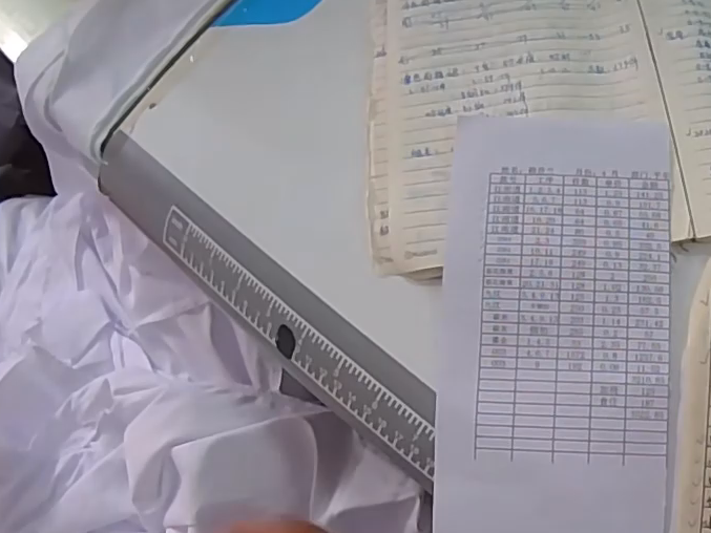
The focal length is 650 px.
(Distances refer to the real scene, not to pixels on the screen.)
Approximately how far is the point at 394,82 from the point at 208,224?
12.4cm

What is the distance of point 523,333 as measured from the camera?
0.28m

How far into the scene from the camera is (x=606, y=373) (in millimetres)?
261

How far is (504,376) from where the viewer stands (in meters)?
0.28

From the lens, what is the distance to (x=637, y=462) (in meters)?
0.24

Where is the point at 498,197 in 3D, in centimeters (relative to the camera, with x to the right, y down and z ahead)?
(6.5, -3.2, 29.5)

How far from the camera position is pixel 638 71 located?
298mm

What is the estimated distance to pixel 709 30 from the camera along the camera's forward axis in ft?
0.96

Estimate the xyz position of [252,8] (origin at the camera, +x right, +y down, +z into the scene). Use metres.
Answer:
(-0.076, -0.172, 0.406)

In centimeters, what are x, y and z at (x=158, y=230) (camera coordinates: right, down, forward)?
(-12.0, -2.5, 38.2)

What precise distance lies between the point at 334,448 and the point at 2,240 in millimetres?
628

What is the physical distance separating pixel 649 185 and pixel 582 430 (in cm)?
11.9

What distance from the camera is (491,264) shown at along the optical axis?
0.945ft

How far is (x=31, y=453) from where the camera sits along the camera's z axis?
0.51 metres

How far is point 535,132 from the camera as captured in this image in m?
0.30
